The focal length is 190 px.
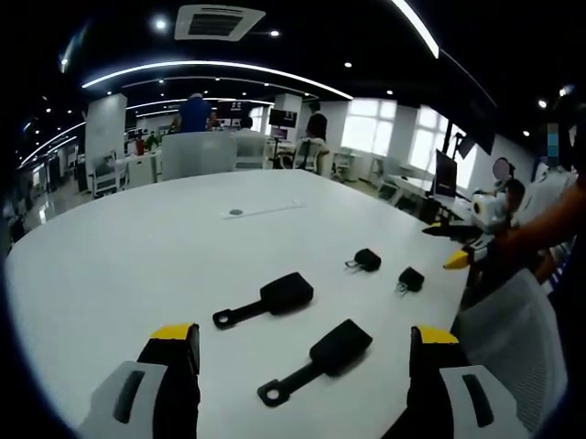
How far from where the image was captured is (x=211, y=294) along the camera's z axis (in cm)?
28.4

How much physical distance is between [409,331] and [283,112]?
4.096m

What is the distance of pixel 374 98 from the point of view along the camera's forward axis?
12.048ft

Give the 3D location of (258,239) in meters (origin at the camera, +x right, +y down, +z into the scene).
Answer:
(-0.104, 0.010, 0.449)

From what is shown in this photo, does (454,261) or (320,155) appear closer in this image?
(454,261)

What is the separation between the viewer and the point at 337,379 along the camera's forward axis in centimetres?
19.0

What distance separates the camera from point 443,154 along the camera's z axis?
27.44 inches

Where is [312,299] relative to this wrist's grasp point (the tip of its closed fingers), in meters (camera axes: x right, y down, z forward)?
(0.013, 0.049, 0.195)

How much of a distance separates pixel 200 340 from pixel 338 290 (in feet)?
0.797

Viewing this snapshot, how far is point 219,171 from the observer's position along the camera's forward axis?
3.392 feet

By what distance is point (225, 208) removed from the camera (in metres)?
0.577

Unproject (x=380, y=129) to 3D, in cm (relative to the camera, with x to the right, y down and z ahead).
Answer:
(183.3, -250.2, 384.8)

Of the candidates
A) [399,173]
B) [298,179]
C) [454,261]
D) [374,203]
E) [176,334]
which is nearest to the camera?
[176,334]

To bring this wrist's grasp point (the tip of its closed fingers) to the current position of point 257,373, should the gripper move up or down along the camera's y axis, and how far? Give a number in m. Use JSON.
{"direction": "down", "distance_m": 0.109}

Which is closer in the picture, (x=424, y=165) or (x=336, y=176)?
(x=424, y=165)

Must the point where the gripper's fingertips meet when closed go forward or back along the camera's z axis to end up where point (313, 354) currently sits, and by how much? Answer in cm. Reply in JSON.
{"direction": "forward", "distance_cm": 8.7}

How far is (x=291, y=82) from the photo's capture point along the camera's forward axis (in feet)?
13.591

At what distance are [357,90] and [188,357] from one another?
18.095 feet

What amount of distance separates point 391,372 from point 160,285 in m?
0.394

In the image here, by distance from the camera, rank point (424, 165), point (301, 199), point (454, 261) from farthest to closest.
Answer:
point (424, 165) → point (301, 199) → point (454, 261)

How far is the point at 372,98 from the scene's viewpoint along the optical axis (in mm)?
3727

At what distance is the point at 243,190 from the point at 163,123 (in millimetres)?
6576

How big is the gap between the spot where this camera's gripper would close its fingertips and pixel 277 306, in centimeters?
16.1

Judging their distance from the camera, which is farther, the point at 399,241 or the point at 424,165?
the point at 424,165

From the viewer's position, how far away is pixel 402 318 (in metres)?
0.285

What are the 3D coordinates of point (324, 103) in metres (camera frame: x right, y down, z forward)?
(0.657, -3.991, 4.906)

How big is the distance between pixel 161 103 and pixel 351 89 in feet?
18.939
